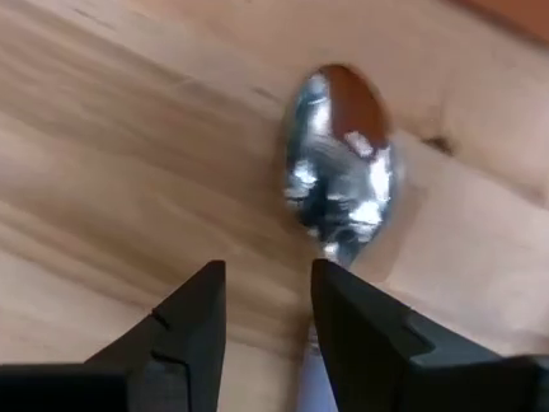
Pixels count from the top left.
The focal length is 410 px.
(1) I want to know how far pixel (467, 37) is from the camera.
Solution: 132 millimetres
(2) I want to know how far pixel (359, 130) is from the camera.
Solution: 121 millimetres
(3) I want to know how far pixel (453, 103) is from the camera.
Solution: 133 millimetres
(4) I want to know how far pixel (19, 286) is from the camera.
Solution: 105 millimetres
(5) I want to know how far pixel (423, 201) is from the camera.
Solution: 134 millimetres
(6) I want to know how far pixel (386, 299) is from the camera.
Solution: 82 millimetres
